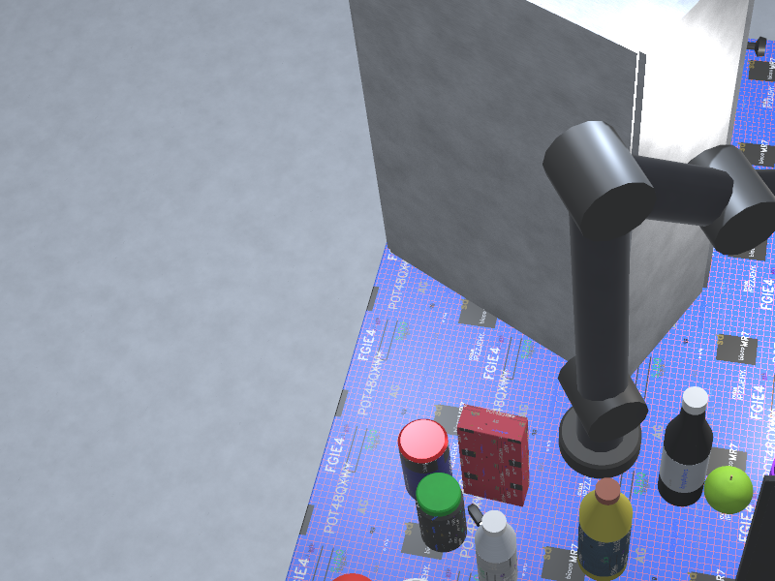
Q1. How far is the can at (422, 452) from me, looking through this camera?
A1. 172 centimetres.

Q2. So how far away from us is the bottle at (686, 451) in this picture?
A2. 166 centimetres.

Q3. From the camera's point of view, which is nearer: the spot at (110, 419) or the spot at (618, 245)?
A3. The spot at (618, 245).

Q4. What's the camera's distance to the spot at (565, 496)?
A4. 180 centimetres.

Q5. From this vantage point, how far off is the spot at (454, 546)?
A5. 175 centimetres.

